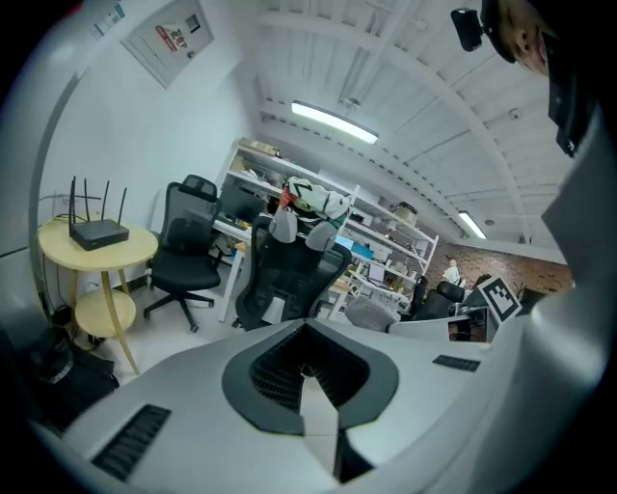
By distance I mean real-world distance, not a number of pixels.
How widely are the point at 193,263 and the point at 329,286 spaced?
3.529 feet

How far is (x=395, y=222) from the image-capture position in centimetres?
240.8

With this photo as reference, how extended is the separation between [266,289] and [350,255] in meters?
0.493

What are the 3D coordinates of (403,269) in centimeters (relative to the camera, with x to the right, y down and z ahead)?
(201.0, 54.9, 265.4)

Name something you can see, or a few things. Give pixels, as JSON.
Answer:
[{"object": "table", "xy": [52, 253]}, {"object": "router", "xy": [97, 233]}]

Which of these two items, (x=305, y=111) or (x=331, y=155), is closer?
(x=305, y=111)

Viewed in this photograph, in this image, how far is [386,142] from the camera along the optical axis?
2.030 meters

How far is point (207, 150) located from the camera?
1.430 m

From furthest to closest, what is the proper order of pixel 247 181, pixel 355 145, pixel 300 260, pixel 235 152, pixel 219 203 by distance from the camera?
1. pixel 355 145
2. pixel 247 181
3. pixel 235 152
4. pixel 219 203
5. pixel 300 260

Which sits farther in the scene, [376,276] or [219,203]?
[376,276]

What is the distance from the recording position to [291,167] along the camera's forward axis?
2132mm

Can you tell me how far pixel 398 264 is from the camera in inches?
109.31

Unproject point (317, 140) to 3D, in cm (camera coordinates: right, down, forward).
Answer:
(23.5, -212.8, 263.2)

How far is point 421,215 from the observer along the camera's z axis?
2.967 m

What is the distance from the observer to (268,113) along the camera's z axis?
2250mm

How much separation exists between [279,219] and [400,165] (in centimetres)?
308.8

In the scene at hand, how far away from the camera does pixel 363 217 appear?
8.853 ft

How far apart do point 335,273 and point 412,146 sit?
259.1 cm
